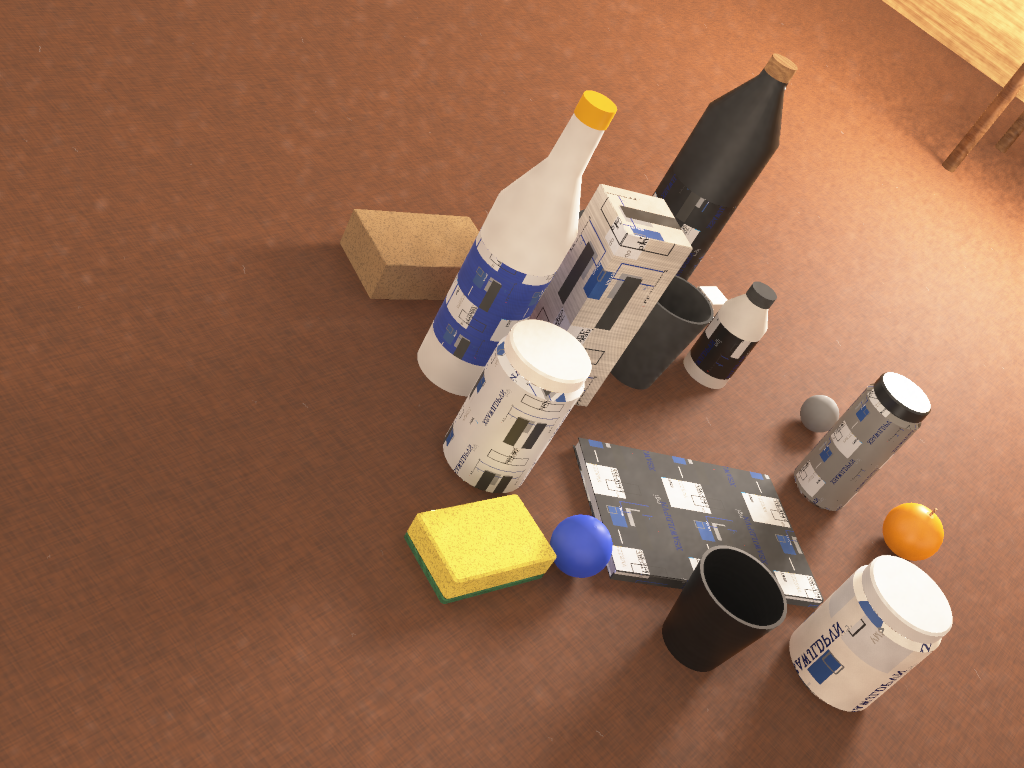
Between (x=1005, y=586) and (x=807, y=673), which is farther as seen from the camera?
(x=1005, y=586)

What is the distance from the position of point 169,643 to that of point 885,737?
23.69 inches

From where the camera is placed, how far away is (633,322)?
3.308 ft

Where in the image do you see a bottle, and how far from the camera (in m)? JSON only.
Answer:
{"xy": [730, 336], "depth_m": 1.163}

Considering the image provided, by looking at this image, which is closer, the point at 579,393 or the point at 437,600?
the point at 437,600

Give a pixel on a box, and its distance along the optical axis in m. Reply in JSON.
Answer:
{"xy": [407, 252], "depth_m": 1.057}

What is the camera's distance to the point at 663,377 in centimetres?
118.0

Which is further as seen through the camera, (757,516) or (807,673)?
(757,516)

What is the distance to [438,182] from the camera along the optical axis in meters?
1.27

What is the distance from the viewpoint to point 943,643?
1055 mm

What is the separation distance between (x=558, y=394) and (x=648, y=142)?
2.855 ft

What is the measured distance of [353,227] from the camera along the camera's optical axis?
1.07m

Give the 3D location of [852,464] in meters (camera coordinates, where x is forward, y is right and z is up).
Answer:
(1.083, 0.341, -0.081)

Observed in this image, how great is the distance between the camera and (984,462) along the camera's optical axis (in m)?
1.36

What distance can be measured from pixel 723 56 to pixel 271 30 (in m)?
1.03

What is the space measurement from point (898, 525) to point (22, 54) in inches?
39.83

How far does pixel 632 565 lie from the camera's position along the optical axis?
0.93 m

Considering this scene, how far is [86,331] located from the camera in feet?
2.83

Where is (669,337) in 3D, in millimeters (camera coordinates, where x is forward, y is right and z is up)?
(1084, 158, 47)
